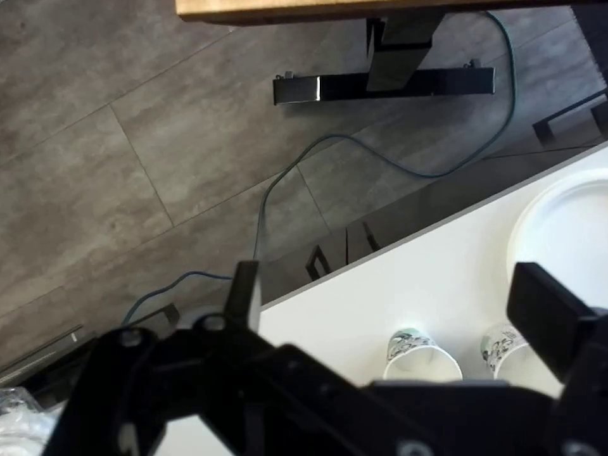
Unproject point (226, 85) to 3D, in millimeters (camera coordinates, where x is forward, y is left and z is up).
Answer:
(1481, 248, 454)

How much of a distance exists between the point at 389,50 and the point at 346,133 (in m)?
0.61

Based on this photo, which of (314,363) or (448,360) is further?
(448,360)

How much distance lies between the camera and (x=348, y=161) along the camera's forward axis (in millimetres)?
1462

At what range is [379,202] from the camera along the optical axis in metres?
1.46

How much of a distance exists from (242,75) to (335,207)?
0.51 metres

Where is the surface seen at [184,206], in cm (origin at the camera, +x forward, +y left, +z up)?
(154.7, 40.0, 7.1)

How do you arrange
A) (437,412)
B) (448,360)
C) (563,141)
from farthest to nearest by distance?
(563,141) → (448,360) → (437,412)

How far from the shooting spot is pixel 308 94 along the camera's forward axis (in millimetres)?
1321

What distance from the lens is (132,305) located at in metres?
1.61

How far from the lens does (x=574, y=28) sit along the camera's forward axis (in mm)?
1333

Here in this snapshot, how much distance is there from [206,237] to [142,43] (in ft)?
2.16

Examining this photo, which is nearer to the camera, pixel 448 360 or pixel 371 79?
pixel 448 360

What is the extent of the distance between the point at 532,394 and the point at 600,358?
0.02m

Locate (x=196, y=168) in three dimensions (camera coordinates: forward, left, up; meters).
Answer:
(1.527, 0.355, 0.197)

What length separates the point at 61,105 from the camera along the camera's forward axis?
154.8 centimetres

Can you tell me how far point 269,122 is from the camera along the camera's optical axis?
1.48 metres

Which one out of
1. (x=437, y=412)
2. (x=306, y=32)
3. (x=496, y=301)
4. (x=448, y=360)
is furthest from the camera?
(x=306, y=32)

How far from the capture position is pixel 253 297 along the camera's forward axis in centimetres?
13.4

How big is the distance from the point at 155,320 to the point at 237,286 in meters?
1.52

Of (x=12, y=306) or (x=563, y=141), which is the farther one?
(x=12, y=306)

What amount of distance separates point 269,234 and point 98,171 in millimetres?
621

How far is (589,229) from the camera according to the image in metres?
0.60
